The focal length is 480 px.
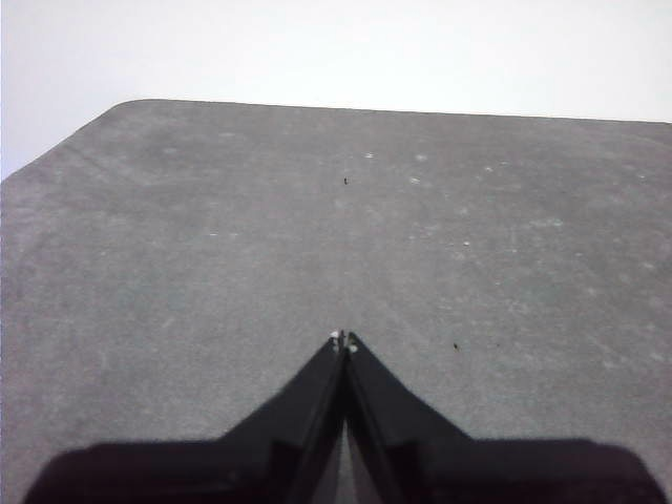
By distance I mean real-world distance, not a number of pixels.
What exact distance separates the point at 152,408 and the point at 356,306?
0.145 metres

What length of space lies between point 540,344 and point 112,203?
1.262 feet

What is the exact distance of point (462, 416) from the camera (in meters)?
0.262

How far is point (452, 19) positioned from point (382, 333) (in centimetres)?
53.6

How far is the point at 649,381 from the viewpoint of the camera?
28.9 centimetres

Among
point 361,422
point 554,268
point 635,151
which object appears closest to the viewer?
point 361,422

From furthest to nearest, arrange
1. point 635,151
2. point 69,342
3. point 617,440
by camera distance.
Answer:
point 635,151, point 69,342, point 617,440

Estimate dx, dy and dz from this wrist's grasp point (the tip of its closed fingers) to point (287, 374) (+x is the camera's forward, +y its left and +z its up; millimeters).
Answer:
(157, 34, -42)

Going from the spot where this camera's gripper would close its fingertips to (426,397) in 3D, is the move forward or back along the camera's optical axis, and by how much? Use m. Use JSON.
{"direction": "forward", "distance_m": 0.148}

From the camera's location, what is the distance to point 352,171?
0.538 m

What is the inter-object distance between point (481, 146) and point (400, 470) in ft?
2.000

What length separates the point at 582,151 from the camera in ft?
2.057

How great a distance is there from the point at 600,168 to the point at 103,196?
0.555m

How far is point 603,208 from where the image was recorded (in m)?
0.490

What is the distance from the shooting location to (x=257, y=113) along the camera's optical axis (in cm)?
69.8

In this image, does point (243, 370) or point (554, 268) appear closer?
point (243, 370)

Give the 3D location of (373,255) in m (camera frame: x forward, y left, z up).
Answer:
(0.394, -0.024, -0.002)

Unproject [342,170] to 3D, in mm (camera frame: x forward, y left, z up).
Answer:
(540, 1, 93)

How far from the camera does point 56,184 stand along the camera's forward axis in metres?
0.474

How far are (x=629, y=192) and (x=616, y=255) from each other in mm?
153

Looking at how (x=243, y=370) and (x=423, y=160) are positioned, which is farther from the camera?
(x=423, y=160)

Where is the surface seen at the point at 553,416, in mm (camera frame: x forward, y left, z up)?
(264, -116, -90)

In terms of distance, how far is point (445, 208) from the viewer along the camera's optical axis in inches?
18.65

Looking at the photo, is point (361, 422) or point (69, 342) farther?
point (69, 342)

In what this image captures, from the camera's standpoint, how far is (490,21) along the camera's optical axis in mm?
672

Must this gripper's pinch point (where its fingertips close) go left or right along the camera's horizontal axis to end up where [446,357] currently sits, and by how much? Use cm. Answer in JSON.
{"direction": "right", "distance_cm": 6.4}

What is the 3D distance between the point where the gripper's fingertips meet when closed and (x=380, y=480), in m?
0.044
